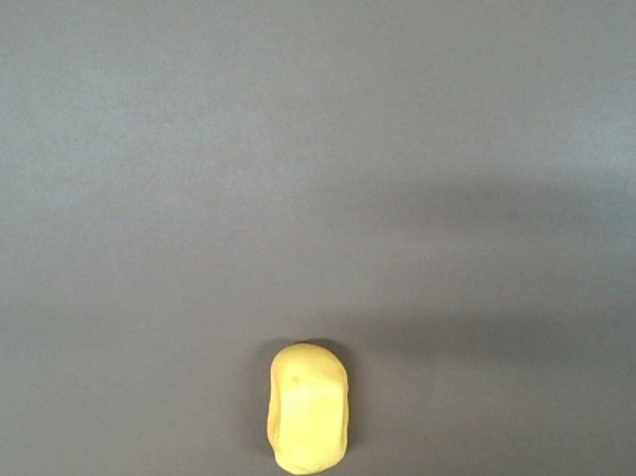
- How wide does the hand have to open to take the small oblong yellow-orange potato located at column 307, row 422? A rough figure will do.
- 5 centimetres
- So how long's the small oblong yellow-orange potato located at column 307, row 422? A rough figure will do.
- 9 centimetres
